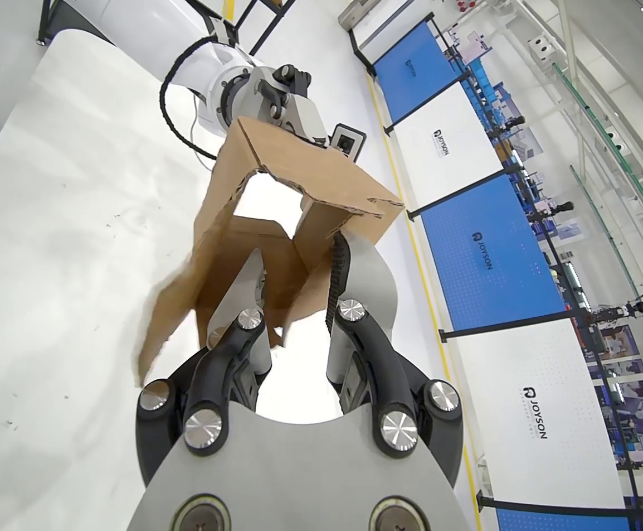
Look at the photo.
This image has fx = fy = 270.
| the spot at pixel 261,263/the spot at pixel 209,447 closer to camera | The spot at pixel 209,447. |
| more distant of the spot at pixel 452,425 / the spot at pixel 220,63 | The spot at pixel 220,63. |
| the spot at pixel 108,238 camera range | 37.3 cm. |
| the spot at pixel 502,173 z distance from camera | 244.5 cm. |
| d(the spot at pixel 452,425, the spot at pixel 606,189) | 548.3 cm. |
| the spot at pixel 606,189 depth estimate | 361.5 cm. |
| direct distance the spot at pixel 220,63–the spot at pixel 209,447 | 35.4 cm. |
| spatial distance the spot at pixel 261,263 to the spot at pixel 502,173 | 300.0 cm. |
